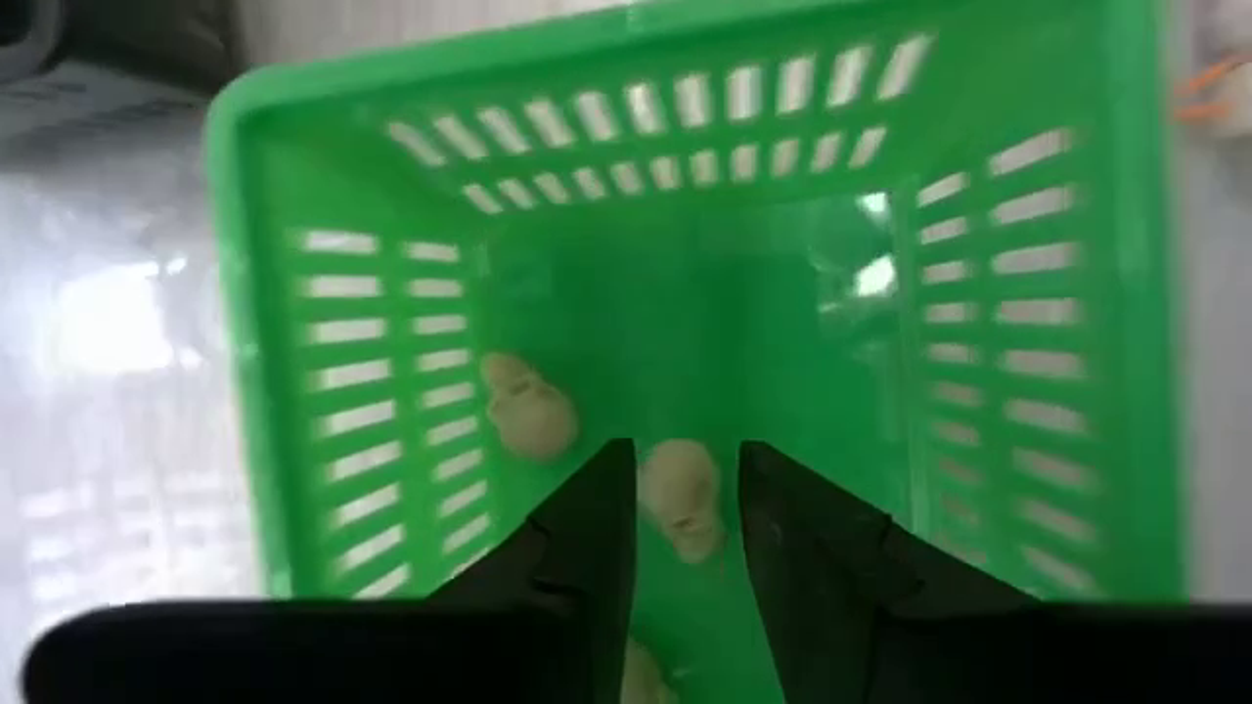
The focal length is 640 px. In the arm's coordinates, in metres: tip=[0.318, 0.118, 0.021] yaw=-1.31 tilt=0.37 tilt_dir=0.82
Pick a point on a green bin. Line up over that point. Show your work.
Green bin: pixel (981, 372)
Spot straight below the gripper: (700, 449)
Offset right in the picture: about 0.046 m
Offset up in the picture: about 0.017 m
Picture right, in the arm's axes = (cos(yaw), sin(yaw)) = (cos(-1.31), sin(-1.31)) = (0.258, -0.966)
Picture up, in the arm's axes = (-sin(yaw), cos(yaw)) = (0.966, 0.258)
Move = offset right * picture right + offset up * picture up = 0.046 * (0.258, -0.966) + 0.017 * (0.966, 0.258) = (0.028, -0.040) m
New position = tip + move = (0.318, 0.118) + (0.028, -0.040) = (0.346, 0.078) m
Distance to move = sqrt(0.028^2 + (-0.040)^2) = 0.049 m
Lined up before the move (within 0.02 m)? 0.049 >= 0.02, so no
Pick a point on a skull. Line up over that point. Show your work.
Skull: pixel (681, 497)
Spot straight below the gripper: (700, 449)
Offset right in the picture: about -0.003 m
Offset up in the picture: about -0.008 m
Picture right, in the arm's axes = (cos(yaw), sin(yaw)) = (cos(-1.31), sin(-1.31)) = (0.258, -0.966)
Picture up, in the arm's axes = (-sin(yaw), cos(yaw)) = (0.966, 0.258)
Move = offset right * picture right + offset up * picture up = -0.003 * (0.258, -0.966) + (-0.008) * (0.966, 0.258) = (-0.009, 0.001) m
New position = tip + move = (0.318, 0.118) + (-0.009, 0.001) = (0.309, 0.119) m
Distance to move = sqrt((-0.009)^2 + 0.001^2) = 0.009 m
Lined up before the move (within 0.02 m)? 0.009 < 0.02, so yes
